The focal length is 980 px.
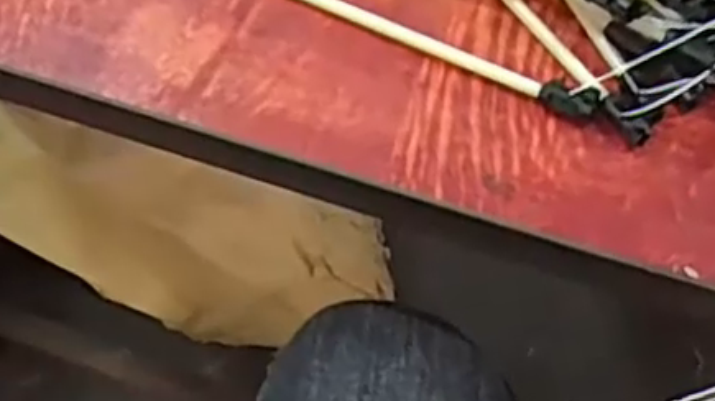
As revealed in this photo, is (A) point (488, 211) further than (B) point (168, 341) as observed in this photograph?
No

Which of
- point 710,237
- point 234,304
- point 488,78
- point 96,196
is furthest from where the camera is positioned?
point 234,304

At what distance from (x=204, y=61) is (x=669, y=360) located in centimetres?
68.2

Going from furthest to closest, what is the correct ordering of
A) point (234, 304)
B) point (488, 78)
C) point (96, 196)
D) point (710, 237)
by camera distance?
1. point (234, 304)
2. point (96, 196)
3. point (488, 78)
4. point (710, 237)

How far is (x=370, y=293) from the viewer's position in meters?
1.003

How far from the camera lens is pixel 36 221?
33.87 inches

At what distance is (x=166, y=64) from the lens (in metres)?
0.429

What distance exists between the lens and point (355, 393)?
1.283 ft

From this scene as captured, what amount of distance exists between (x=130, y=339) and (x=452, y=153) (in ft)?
2.177

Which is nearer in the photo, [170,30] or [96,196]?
[170,30]

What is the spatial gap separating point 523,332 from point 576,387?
7.7cm

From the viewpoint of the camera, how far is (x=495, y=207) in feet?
1.239

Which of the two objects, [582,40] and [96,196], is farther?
[96,196]

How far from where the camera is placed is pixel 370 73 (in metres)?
0.417

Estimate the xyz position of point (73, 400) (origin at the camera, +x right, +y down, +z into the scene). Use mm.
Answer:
(-293, 207, 1030)

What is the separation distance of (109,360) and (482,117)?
2.214ft

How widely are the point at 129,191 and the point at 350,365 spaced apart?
1.619ft

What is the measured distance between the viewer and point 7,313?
97.7 centimetres

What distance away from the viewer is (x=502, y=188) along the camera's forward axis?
0.382 metres

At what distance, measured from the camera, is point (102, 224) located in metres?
0.874

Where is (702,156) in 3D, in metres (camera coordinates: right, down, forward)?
(0.135, -0.017, 0.379)

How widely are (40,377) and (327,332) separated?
0.712m

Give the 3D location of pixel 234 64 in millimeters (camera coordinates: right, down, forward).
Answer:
(-51, -57, 425)
